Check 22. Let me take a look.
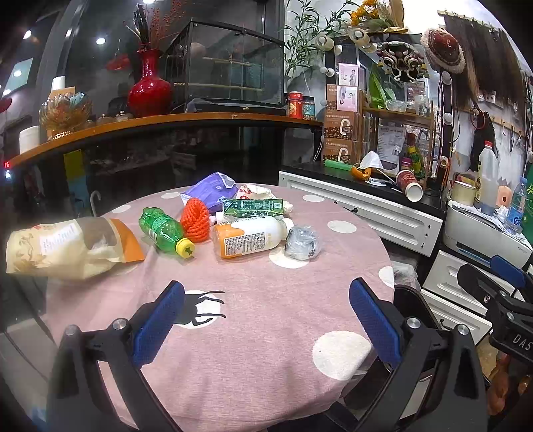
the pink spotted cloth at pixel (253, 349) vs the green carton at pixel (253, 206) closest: the pink spotted cloth
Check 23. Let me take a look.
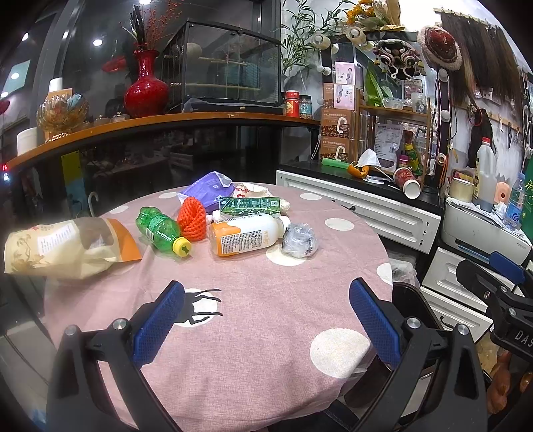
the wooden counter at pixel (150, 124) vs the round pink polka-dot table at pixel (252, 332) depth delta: 34.3 cm
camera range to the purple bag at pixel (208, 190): 53.1 cm
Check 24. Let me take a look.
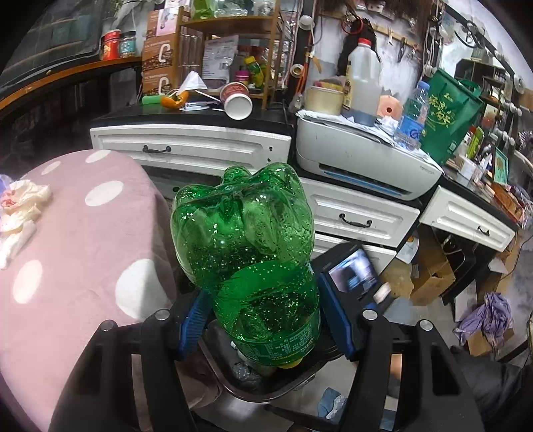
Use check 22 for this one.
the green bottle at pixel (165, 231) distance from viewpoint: 32.4 cm
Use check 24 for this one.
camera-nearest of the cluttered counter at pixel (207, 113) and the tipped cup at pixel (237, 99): the tipped cup
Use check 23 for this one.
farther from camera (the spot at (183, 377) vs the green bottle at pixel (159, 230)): the green bottle at pixel (159, 230)
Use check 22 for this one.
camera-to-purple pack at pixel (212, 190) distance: 53.4 cm
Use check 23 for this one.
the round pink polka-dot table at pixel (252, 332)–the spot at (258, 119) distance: 89.6 cm
